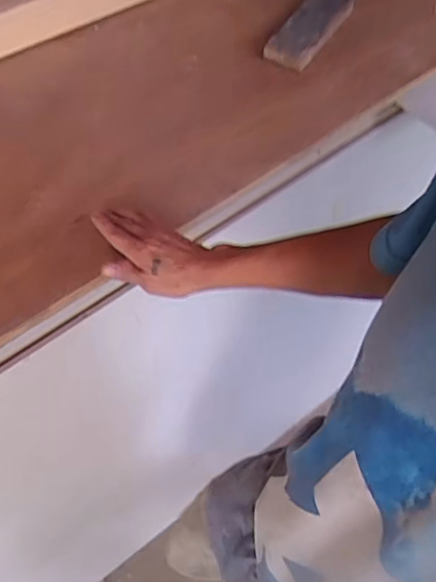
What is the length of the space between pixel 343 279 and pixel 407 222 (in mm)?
191

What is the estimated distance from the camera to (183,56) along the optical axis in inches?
36.51

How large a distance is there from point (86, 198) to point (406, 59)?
1.719 ft

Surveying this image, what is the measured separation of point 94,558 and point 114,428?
0.435m

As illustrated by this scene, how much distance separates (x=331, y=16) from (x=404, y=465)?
2.809 ft

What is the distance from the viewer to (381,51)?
940mm

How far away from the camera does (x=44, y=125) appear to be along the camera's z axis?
824 mm

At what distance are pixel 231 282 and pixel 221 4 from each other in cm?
56.2

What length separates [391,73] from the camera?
914 mm

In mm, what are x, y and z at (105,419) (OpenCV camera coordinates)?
(-190, 218, 904)

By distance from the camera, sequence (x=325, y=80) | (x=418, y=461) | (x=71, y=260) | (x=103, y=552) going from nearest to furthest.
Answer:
(x=418, y=461) < (x=71, y=260) < (x=325, y=80) < (x=103, y=552)

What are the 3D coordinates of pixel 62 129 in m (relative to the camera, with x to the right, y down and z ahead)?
(-0.222, -0.219, 0.816)

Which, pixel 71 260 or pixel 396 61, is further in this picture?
pixel 396 61

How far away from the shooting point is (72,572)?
3.720ft

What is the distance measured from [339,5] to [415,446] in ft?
2.863

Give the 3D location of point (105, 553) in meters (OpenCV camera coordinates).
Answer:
(-0.257, 0.603, 1.185)

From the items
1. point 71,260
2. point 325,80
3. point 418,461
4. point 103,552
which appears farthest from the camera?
point 103,552

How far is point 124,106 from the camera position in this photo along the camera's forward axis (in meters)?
0.855

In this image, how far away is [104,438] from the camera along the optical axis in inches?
36.31

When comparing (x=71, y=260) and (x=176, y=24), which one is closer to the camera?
(x=71, y=260)

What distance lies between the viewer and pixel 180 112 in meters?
0.859

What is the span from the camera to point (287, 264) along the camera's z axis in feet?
1.977

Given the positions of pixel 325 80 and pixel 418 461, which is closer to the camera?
pixel 418 461
